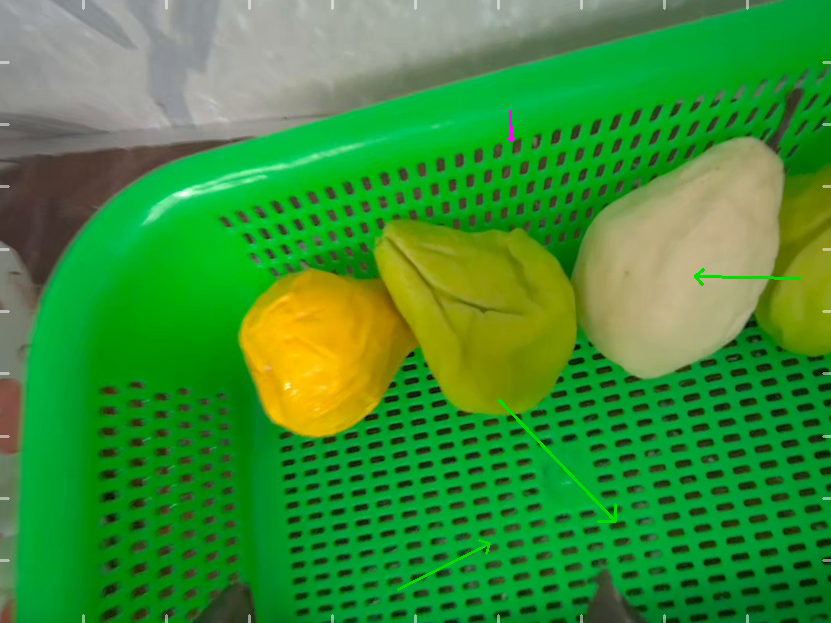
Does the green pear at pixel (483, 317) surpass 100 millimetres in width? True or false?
False
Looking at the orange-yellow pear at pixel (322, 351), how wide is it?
65 millimetres
